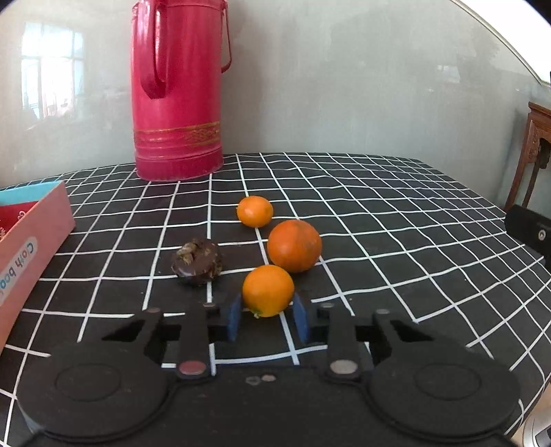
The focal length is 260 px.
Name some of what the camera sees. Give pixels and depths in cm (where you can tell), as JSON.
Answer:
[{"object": "tall red thermos flask", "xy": [177, 89], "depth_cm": 27.9}, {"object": "pink cardboard box", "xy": [31, 240]}, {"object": "black checked tablecloth", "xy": [378, 213], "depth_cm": 28.3}, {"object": "larger orange", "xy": [294, 246], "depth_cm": 17.5}]

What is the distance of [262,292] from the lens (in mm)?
135

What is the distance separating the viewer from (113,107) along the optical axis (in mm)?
377

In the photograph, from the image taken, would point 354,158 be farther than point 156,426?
Yes

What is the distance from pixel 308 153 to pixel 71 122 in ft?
1.61

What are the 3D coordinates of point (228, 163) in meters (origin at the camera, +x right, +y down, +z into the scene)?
(-0.066, -0.115, 0.407)

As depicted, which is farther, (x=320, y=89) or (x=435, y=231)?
(x=320, y=89)

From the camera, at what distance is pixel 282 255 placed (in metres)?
0.18

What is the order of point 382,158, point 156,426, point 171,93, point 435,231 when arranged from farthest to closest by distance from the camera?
point 382,158
point 171,93
point 435,231
point 156,426

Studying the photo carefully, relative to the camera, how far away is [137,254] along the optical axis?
0.20 meters

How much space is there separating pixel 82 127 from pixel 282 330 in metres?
0.52

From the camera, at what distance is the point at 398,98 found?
0.48 m

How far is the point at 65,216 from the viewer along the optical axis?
205mm

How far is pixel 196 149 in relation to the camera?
33.4 centimetres

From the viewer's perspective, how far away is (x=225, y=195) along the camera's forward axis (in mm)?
299

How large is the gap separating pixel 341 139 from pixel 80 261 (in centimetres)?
51.1

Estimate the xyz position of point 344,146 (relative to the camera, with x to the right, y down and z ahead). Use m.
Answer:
(0.165, -0.188, 0.518)

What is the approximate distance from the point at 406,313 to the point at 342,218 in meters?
0.13
